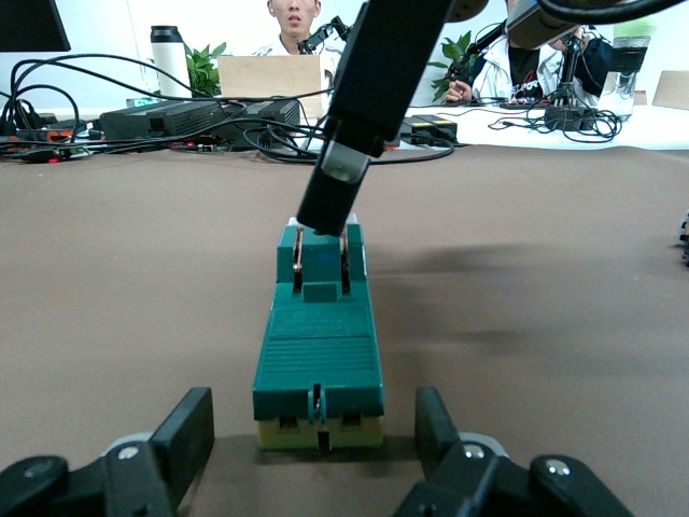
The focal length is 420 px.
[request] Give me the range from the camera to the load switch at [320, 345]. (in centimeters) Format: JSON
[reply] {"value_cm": 15.6}
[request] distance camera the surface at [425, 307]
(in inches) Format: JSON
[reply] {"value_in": 9.2}
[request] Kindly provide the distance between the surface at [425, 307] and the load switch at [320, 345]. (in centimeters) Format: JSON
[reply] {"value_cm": 9.4}
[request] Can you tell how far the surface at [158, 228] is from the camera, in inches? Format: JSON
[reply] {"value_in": 13.7}
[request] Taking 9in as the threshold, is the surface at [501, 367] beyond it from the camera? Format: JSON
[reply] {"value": false}
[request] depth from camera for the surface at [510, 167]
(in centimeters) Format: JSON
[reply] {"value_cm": 52.4}
